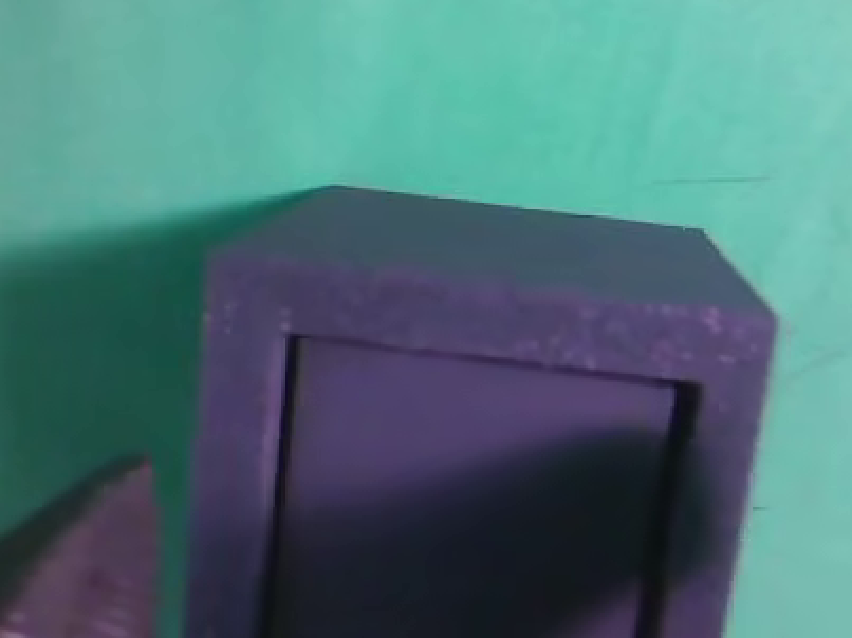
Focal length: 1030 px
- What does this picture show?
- A close-up view shows a dark purple, box-shaped object with a recessed square face on a green surface, with a blurry pointed shape at the lower left.
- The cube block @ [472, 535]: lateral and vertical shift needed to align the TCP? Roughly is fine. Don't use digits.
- Left: one centimetre, down: four centimetres
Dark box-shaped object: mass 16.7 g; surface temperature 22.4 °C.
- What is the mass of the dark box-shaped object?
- Its mass is 16.7 g.
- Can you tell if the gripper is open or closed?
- It can't be told for certain, as only one possible fingertip is visible at the lower left.
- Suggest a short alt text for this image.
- Dark purple box-shaped object on a green surface
